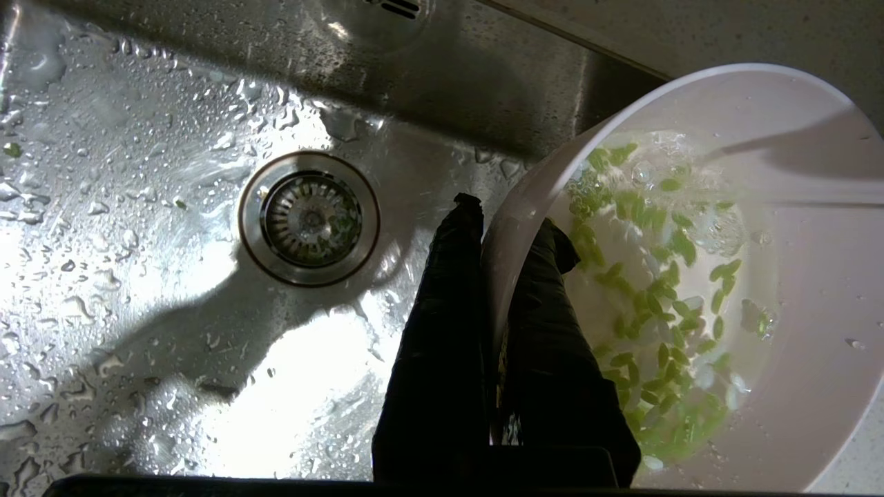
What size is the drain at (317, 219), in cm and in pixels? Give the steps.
True span ~ 12.2 cm
Edge pixels: (239, 219), (378, 219)
Span in the image = 378 - 239 = 139 px
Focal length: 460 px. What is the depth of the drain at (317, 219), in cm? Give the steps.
Depth = focal length * true span / span in the image = 460 * 12.2 / 139 = 40.4 cm
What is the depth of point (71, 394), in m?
0.37
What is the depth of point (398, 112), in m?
0.42
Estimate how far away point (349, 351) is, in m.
0.43
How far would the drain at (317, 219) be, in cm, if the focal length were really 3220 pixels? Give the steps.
Depth = focal length * true span / span in the image = 3220 * 12.2 / 139 = 282.6 cm
